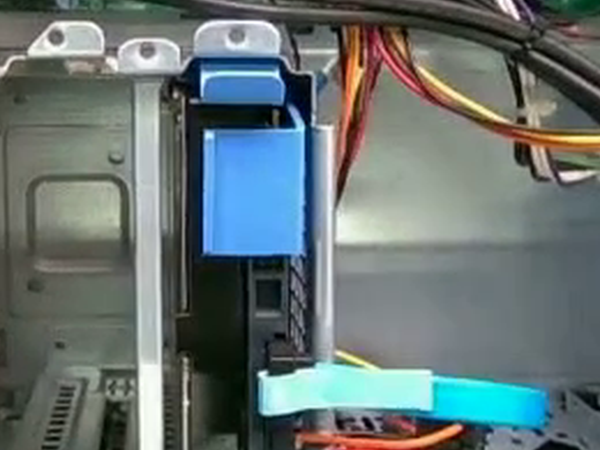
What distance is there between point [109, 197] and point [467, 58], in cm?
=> approx. 14.5 cm
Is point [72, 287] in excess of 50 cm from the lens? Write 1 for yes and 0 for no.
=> 0
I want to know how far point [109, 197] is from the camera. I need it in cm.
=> approx. 33.6 cm
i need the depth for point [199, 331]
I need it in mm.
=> approx. 195 mm
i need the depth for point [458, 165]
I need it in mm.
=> approx. 358 mm
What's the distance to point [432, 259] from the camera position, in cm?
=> approx. 36.2 cm
